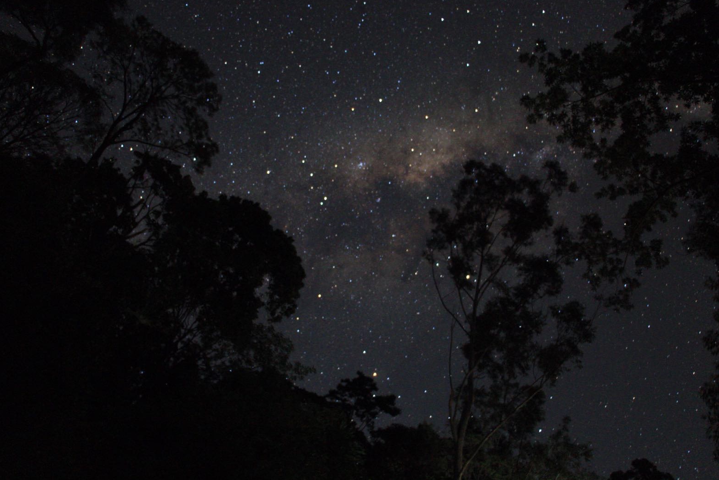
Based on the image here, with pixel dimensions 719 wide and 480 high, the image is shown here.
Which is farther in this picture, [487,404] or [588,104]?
[487,404]

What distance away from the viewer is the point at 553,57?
10238mm

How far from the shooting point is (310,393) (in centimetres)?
3022

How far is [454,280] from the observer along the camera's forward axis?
19.0 m

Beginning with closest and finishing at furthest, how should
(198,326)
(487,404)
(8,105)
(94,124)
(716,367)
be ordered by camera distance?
(716,367)
(8,105)
(94,124)
(198,326)
(487,404)

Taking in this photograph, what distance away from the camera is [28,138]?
38.7 ft

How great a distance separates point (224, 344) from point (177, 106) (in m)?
8.33

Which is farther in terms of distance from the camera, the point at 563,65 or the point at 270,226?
the point at 270,226

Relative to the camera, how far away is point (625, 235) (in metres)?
13.0

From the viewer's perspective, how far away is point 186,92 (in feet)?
48.3

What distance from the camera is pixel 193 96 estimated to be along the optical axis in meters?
14.8

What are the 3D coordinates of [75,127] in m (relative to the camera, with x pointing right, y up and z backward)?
(-7.67, 3.03, -13.22)

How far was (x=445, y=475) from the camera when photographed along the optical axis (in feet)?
76.1

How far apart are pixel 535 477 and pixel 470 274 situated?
1003 cm

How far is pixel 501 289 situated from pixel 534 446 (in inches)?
330

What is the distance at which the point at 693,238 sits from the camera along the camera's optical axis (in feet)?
34.6

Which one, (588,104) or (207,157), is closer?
(588,104)

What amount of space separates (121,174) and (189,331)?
6.10m

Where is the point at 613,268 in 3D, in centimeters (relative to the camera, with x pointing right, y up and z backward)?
(706, -81, -1352)

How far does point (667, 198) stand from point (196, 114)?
13.1 meters

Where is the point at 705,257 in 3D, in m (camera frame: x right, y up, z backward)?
(7.30, -0.36, -10.21)

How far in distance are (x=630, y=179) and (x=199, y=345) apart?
577 inches

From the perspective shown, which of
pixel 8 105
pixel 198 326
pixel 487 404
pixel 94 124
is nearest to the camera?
pixel 8 105
